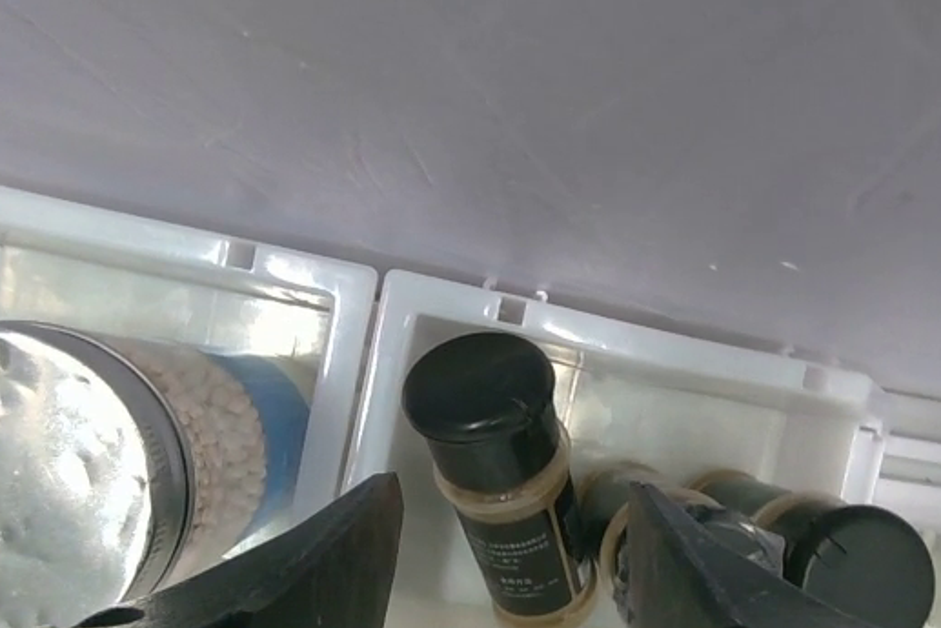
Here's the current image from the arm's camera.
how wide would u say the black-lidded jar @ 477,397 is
3.5 cm.
